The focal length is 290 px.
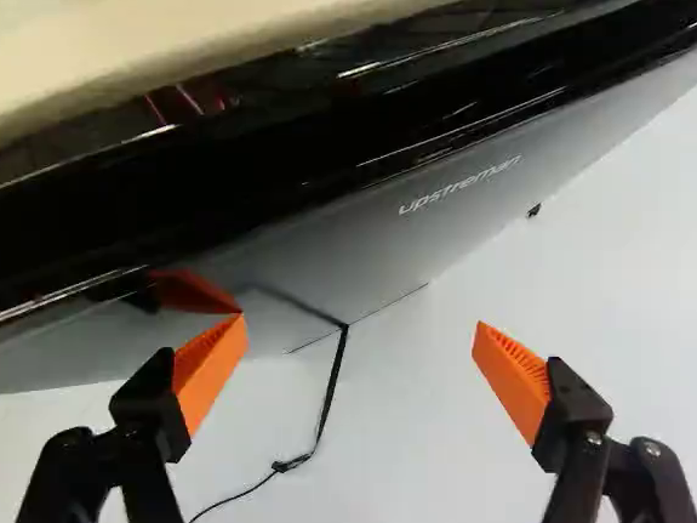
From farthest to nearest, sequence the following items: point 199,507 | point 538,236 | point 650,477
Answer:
1. point 538,236
2. point 199,507
3. point 650,477

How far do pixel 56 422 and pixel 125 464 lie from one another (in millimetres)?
998

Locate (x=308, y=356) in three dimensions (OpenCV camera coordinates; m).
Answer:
(-0.114, 0.268, 0.828)

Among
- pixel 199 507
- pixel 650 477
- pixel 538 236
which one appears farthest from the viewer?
pixel 538 236

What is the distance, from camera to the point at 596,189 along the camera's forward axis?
102.0 cm

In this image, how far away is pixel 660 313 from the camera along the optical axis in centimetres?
89.8

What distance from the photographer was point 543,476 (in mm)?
757

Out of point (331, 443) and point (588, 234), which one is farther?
point (588, 234)

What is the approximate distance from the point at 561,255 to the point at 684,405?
576 mm

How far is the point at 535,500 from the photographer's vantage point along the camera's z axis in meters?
0.74

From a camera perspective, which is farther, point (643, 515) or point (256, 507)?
point (256, 507)

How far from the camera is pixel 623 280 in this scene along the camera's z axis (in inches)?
36.45

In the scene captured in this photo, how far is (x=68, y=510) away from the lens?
86mm

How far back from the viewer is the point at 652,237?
973mm

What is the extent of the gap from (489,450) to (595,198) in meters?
0.94

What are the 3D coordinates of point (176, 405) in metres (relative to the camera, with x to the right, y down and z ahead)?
(-0.068, 0.057, 0.117)

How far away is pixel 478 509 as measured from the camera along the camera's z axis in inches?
28.90

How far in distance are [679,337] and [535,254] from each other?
21.03 inches

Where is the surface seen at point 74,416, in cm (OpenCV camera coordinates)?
(-70.1, 39.7, 75.5)

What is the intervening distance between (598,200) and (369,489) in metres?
1.20

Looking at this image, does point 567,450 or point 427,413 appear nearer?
point 567,450

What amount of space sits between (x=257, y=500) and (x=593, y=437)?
0.87m

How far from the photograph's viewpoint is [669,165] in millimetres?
1061
